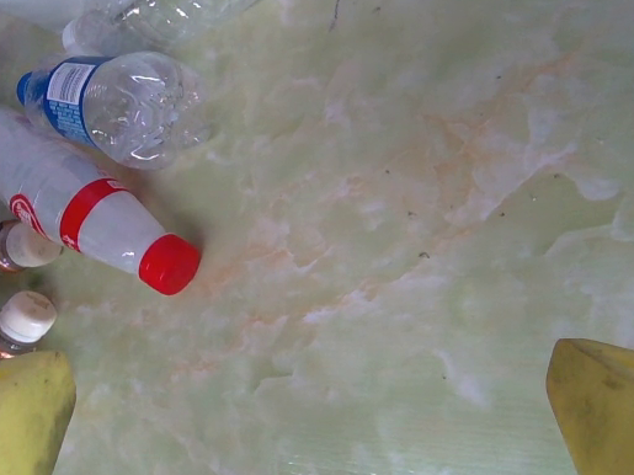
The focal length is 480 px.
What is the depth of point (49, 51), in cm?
38.0
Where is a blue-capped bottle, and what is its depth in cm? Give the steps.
Position in the image: (131, 106)
Endpoints: (109, 58), (117, 161)
Span in pixels = sqrt((117 - 109)^2 + (161 - 58)^2) = 103 px
Real span: about 5.6 cm
Depth = focal length * real span / span in pixels = 480 * 5.6 / 103 = 26.1 cm
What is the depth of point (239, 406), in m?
0.25
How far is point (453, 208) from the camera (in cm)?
20.7
